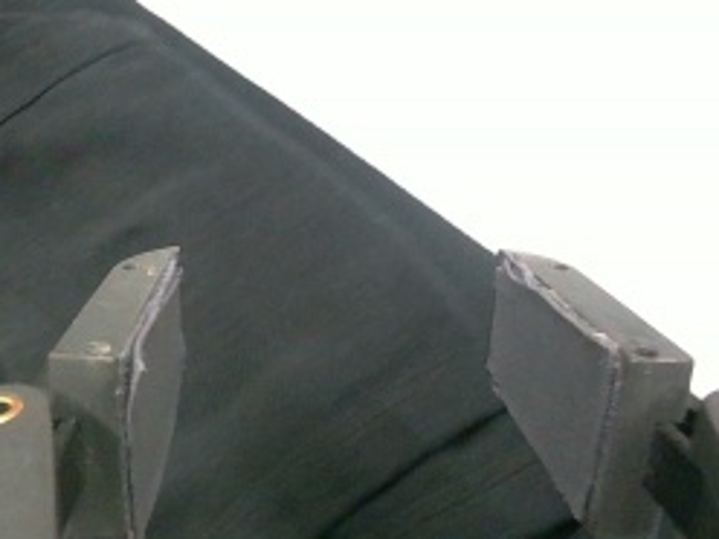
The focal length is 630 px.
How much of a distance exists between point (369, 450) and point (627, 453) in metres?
0.06

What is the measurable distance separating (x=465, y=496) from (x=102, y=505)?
0.07 metres

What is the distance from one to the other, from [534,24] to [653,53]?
48 millimetres

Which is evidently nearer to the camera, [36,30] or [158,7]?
[36,30]

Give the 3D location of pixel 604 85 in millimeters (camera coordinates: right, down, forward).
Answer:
(93, -71, 253)

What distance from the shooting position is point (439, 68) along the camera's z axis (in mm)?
253

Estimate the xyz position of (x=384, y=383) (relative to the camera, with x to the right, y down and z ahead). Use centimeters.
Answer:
(0.5, 2.5, 13.9)

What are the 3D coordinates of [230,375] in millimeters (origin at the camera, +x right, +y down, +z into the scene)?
(-31, 25, 149)

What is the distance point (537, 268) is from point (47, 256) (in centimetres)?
12.6

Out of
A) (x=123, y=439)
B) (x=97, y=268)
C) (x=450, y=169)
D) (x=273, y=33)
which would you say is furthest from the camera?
(x=273, y=33)

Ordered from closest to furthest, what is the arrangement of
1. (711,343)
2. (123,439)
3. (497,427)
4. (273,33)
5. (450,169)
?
(123,439) → (497,427) → (711,343) → (450,169) → (273,33)

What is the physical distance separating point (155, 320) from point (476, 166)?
0.537ft

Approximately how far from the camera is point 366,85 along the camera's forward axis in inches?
9.60

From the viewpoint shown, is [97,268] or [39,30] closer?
[97,268]

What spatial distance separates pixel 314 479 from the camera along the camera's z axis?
0.403 ft

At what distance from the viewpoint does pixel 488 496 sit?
0.384 ft

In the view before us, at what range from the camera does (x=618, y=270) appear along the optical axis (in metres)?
0.20

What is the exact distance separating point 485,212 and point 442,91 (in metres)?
0.06

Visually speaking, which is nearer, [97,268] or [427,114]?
[97,268]

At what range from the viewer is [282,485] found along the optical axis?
0.404 ft

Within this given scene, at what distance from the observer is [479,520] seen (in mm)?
113

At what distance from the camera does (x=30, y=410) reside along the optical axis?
0.06m

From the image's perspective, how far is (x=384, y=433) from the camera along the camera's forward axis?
129 mm
